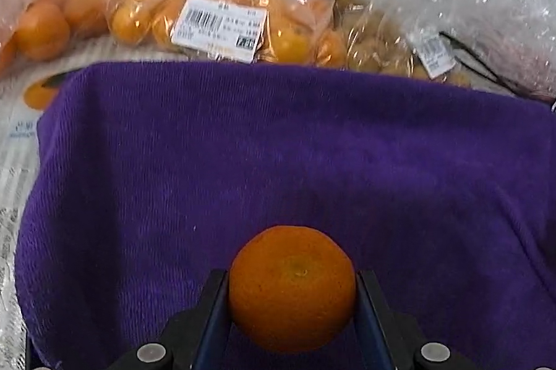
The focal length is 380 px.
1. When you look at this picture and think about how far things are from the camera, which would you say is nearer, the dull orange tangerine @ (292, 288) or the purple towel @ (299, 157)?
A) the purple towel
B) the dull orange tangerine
B
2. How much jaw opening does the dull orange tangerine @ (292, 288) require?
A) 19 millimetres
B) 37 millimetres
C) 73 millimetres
B
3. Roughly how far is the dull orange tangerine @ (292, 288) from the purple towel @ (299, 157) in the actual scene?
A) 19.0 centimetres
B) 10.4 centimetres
B
